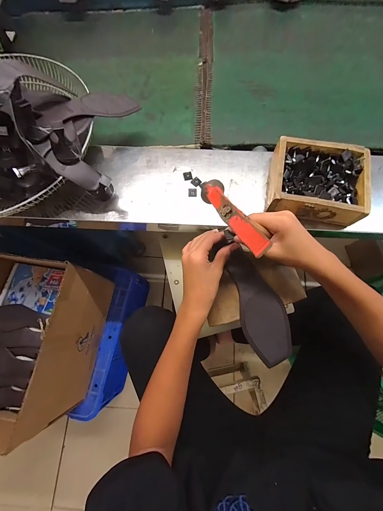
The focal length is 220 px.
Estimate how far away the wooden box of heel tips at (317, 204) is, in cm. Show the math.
Edge pixels: (266, 183), (371, 183)
Actual size ≈ 21.9 cm
Size in pixels = 371 - 266 = 105 px
Depth = focal length · actual size / size in pixels = 220 · 21.9 / 105 = 45.9 cm
